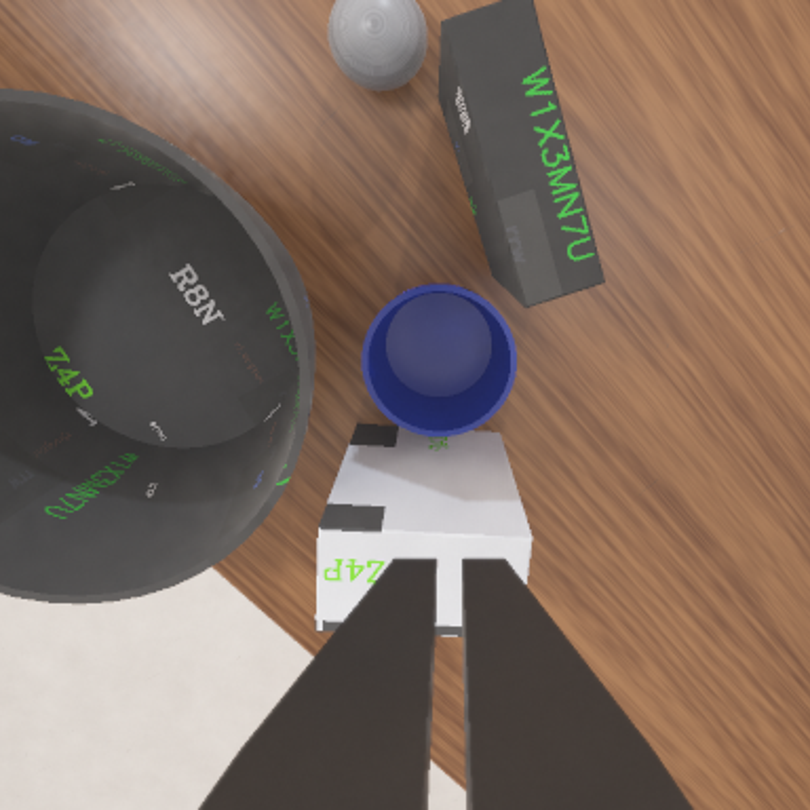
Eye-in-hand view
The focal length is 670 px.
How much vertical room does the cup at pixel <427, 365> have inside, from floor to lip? 3.9 cm
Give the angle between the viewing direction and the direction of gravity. 16°
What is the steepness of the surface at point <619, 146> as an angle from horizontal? 0°
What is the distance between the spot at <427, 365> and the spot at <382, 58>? 13.1 cm
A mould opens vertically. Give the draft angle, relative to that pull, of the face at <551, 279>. 90°
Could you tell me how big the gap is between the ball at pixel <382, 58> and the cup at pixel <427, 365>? 8.0 cm
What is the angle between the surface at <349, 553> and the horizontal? 0°
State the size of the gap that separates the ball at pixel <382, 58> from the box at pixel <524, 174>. 1.1 cm
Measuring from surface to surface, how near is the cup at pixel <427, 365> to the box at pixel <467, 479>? 1.1 cm
